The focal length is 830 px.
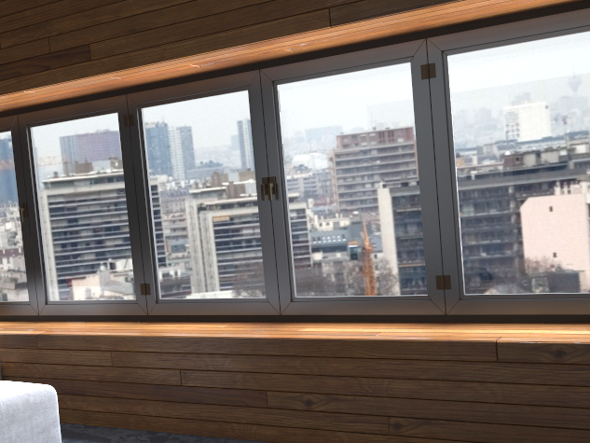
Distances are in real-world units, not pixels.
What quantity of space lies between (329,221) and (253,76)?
905mm

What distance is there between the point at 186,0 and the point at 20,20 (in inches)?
47.4

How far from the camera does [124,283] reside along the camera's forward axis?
5146 millimetres

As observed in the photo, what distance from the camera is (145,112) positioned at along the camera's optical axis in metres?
4.97

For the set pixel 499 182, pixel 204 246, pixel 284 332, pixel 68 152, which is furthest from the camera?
pixel 68 152

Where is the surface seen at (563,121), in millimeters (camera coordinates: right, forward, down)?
(1204, 3743, -446)

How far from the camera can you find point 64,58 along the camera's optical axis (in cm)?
463

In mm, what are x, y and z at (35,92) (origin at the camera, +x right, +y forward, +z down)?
(-1527, 4900, -757)

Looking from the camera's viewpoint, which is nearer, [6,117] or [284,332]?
[284,332]

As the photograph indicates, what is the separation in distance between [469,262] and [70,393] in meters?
2.43

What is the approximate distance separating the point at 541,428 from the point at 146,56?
104 inches

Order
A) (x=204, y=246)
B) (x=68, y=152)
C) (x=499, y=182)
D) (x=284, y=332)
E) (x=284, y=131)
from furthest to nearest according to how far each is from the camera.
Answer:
(x=68, y=152)
(x=204, y=246)
(x=284, y=131)
(x=284, y=332)
(x=499, y=182)

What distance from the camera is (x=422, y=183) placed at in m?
4.09

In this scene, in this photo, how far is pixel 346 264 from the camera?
4.34 metres

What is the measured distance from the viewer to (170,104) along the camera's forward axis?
4868 mm

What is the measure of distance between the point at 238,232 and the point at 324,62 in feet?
3.51

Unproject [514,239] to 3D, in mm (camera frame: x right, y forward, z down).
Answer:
(1027, 3886, 84)

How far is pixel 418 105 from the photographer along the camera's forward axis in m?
4.07

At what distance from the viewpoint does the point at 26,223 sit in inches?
218

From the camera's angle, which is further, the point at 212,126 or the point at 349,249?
the point at 212,126

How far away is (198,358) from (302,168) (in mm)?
1147

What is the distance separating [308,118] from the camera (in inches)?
173
